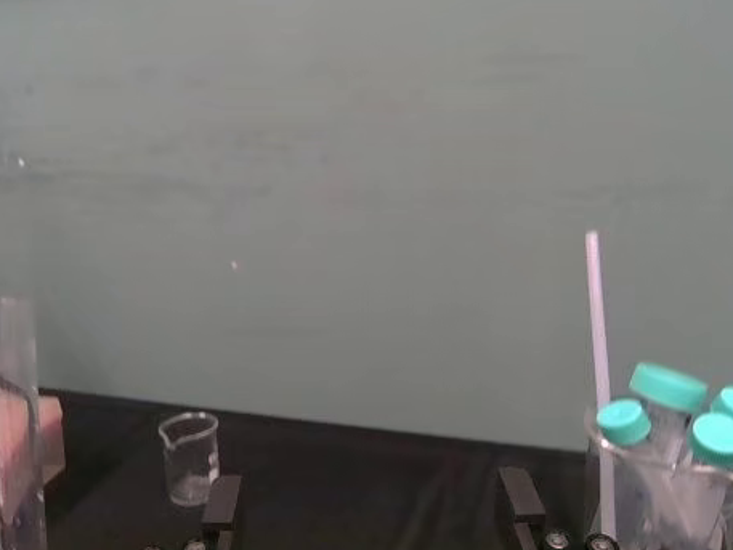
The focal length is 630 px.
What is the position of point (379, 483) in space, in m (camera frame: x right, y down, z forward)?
(0.008, 0.143, 0.436)

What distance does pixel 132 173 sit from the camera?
826 millimetres

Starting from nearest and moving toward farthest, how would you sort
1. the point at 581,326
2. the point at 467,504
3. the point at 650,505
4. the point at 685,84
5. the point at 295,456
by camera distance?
the point at 650,505 → the point at 467,504 → the point at 295,456 → the point at 685,84 → the point at 581,326

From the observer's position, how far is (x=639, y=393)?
1.062 feet

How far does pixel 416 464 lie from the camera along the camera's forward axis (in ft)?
1.50

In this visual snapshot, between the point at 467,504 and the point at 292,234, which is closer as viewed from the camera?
the point at 467,504

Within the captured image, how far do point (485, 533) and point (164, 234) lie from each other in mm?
607

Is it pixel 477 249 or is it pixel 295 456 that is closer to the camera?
pixel 295 456

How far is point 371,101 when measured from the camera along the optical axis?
0.73 m

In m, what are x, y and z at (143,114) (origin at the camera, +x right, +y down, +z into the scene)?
(-0.289, -0.208, 0.800)

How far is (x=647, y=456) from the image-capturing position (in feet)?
0.96

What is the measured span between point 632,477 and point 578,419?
1.572 feet

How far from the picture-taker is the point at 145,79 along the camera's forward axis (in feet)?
2.58

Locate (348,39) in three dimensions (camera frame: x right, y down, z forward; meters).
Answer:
(-0.021, -0.269, 0.717)

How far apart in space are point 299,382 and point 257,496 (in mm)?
424

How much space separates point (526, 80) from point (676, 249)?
0.792ft

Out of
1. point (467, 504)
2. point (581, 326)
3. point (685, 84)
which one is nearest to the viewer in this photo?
point (467, 504)

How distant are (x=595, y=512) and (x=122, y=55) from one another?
2.443 ft

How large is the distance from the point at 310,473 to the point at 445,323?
0.36m

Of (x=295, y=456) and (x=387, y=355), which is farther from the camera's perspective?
(x=387, y=355)

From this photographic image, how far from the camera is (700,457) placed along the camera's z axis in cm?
27.9

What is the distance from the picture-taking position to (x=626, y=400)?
29.7 cm

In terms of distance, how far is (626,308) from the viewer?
0.72m
